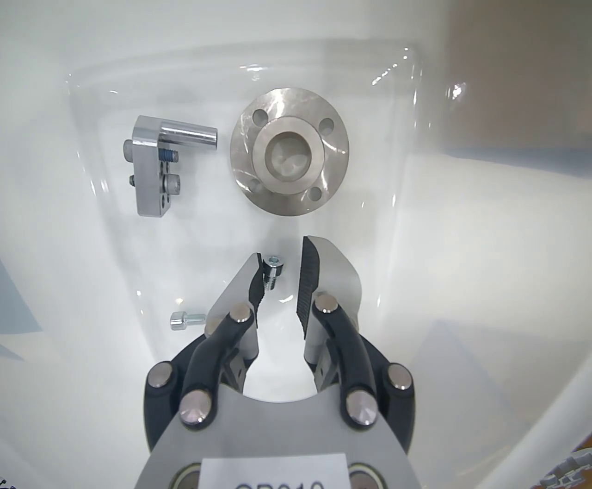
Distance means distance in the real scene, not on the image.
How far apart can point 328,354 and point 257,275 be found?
49mm

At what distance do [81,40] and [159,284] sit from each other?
0.468 feet

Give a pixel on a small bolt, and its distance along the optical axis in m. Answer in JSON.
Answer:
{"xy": [273, 270], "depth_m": 0.128}

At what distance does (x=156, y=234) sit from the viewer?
0.138 metres

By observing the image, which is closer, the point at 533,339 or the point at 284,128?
the point at 284,128

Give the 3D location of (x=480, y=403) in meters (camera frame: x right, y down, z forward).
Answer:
(0.174, 0.143, 0.193)

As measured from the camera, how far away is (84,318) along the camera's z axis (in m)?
0.167

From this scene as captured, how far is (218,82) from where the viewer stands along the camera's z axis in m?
0.104

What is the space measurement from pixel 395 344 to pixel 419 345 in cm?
1.9

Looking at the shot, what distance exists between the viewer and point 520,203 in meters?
0.122

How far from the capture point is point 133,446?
0.239 meters

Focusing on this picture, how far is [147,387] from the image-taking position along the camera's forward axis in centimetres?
6.7

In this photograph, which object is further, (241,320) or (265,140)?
(265,140)

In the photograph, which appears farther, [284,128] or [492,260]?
[492,260]

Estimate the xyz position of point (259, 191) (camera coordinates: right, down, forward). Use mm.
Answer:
(-17, -28, 120)

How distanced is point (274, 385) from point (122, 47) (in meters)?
0.244

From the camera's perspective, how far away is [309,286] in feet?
0.336

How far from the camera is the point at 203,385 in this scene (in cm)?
6.2
